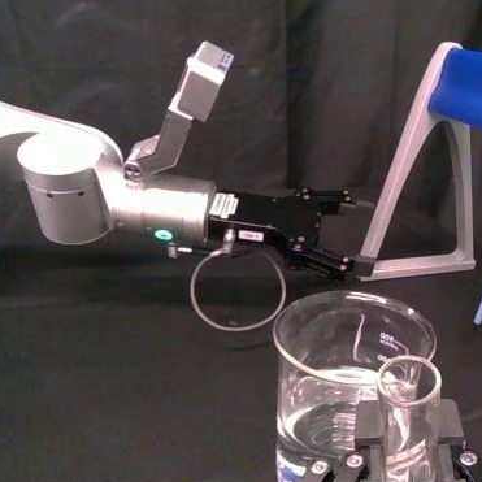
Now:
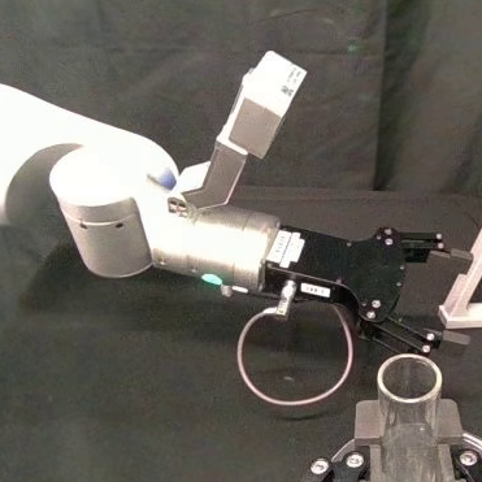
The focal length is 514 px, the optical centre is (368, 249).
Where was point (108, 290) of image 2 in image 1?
[57, 275]
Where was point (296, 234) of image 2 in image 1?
[231, 195]
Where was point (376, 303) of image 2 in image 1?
[301, 238]
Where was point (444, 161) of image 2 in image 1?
[348, 159]
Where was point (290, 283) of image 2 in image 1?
[230, 231]
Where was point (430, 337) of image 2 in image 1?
[345, 259]
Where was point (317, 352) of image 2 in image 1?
[255, 304]
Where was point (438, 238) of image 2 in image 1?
[345, 193]
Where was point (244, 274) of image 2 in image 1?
[192, 226]
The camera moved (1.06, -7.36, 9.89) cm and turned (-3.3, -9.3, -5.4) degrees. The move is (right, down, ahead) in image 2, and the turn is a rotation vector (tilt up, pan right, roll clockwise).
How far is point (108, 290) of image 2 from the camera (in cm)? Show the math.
Match in image 1: (57, 275)
Lens distortion: small
With the camera's turn undone = (57, 275) rotated by (3.3, 9.3, 5.4) degrees = (162, 221)
Disparity in y = 221 − 290 = -69 px
Pixels from centre = 221 − 249 = -28 px
Depth = (focal length × move down − pixels from centre × move ahead) / disparity = (514 × (-7.36) − (-28) × 9.89) / (-69) = (-3783.04 − (-276.92)) / (-69) = -3506.12 / (-69) = 50.8 cm
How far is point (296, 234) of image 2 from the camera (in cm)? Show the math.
Match in image 1: (231, 195)
Lens distortion: small
With the camera's turn undone = (231, 195) rotated by (3.3, 9.3, 5.4) degrees = (323, 158)
Disparity in y = 158 − 234 = -76 px
Pixels from centre = 158 − 249 = -91 px
Depth = (focal length × move down − pixels from centre × move ahead) / disparity = (514 × (-7.36) − (-91) × 9.89) / (-76) = (-3783.04 − (-899.99)) / (-76) = -2883.05 / (-76) = 37.9 cm
